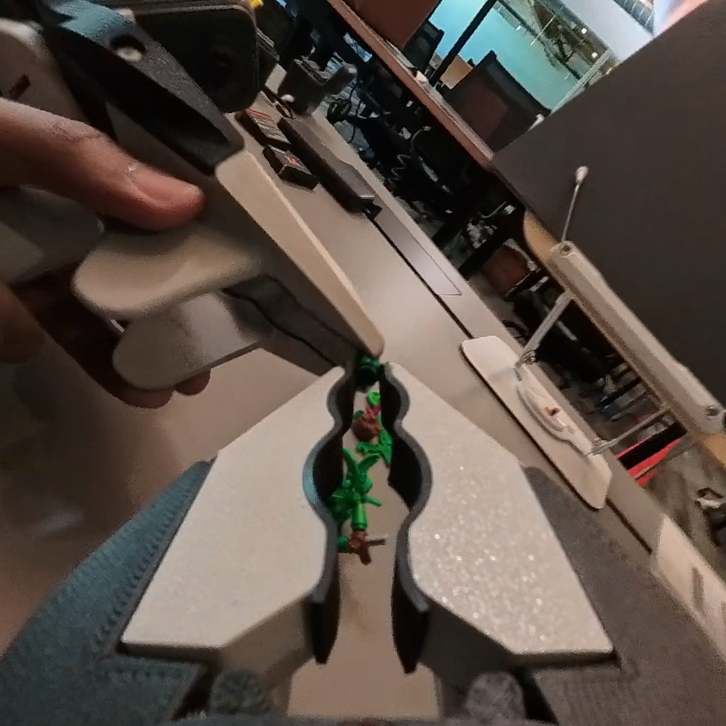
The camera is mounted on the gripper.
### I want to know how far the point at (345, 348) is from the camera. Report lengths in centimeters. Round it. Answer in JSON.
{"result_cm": 16}

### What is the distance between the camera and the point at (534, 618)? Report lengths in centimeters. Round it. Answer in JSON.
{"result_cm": 6}

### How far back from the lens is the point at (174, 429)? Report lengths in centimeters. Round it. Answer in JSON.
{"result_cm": 22}

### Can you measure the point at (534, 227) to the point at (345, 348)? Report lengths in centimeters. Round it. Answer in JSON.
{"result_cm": 42}

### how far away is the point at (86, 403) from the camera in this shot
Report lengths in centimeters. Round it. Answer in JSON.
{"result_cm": 20}

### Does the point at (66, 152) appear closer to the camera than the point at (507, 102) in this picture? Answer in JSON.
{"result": true}

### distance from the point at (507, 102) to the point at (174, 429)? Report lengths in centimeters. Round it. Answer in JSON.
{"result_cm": 272}

